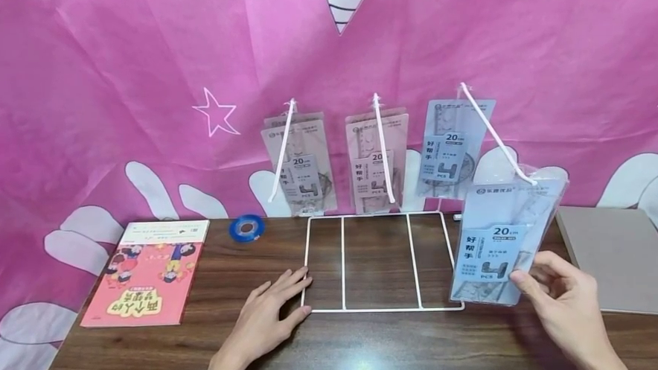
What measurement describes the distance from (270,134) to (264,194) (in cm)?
20.3

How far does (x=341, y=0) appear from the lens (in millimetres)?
358

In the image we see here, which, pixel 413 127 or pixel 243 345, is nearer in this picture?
pixel 243 345

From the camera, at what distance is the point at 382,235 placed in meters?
0.628

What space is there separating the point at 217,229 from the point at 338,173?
10.96 inches

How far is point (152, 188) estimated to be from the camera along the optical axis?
0.636 m

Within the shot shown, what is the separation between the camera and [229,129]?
19.46 inches

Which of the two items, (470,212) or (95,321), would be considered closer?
(470,212)

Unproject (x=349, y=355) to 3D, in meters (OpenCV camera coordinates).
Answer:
(0.030, 0.277, 0.481)

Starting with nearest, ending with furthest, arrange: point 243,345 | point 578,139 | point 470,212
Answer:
1. point 470,212
2. point 243,345
3. point 578,139

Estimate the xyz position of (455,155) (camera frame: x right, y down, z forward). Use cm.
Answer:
(19.1, -4.9, 52.3)

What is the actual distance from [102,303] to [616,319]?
2.674 feet

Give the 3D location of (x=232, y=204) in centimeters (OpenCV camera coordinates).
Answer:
(-18.8, 4.3, 66.4)

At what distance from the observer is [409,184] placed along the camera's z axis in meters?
0.607

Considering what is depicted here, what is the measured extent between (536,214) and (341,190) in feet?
1.124

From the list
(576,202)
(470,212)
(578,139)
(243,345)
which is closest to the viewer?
(470,212)

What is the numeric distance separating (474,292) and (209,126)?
44.3 cm

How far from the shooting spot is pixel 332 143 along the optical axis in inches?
21.28

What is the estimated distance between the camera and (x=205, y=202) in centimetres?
65.1

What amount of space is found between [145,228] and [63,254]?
0.499 ft

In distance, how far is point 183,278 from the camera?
23.40 inches

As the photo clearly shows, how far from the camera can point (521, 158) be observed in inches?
21.46
